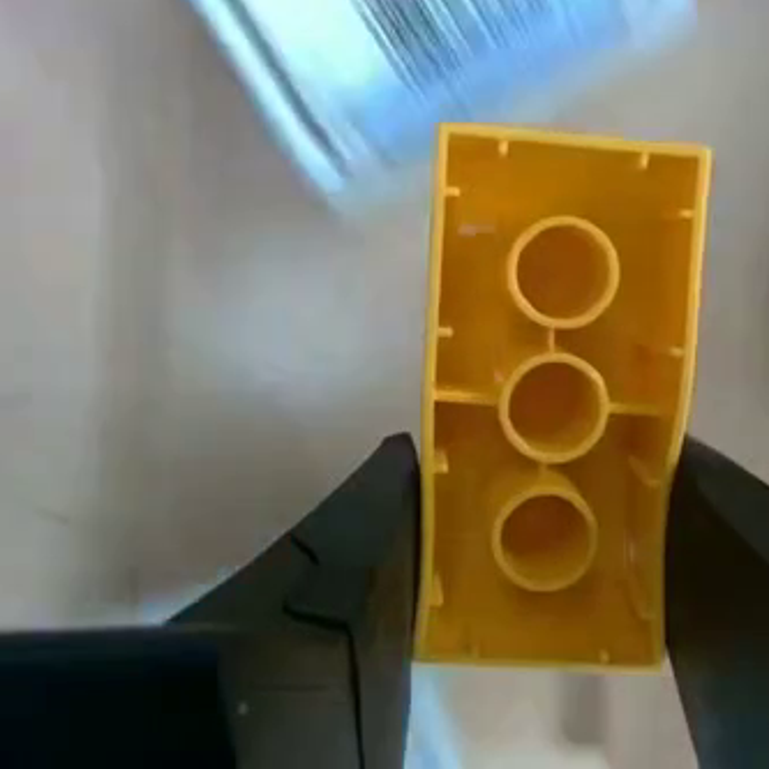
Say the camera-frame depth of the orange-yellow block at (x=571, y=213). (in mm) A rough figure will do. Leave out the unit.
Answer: 88
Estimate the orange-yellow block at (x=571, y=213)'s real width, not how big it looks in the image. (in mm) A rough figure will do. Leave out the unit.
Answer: 30
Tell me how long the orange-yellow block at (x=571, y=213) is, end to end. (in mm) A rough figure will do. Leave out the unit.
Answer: 61
